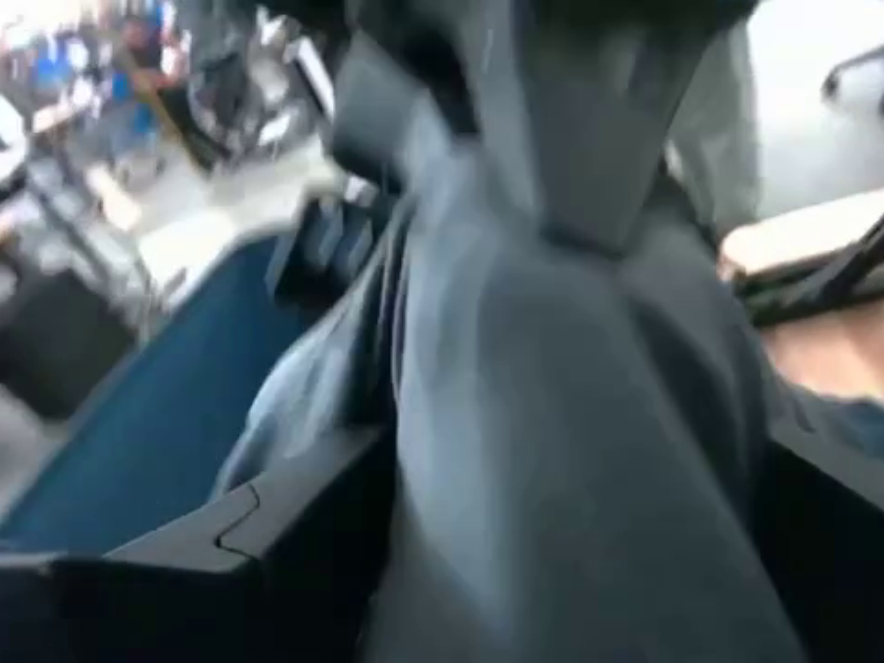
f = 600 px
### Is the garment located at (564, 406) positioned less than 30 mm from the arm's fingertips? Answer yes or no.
no

